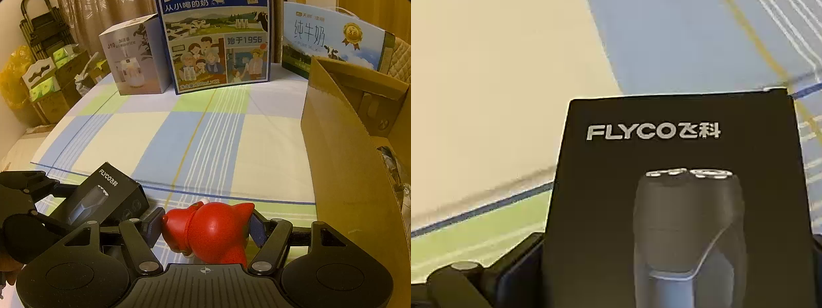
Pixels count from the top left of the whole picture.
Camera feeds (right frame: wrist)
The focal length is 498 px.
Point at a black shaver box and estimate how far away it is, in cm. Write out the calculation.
Position in the image: (682, 232)
Edge pixels: (544, 244), (811, 230)
Span in the image = √((811 - 544)² + (244 - 230)²) = 267 px
True span ≈ 7.6 cm
Depth = focal length · true span / span in the image = 498 · 7.6 / 267 = 14.2 cm
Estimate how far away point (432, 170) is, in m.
0.207
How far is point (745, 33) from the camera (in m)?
0.245
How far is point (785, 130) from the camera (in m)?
0.156
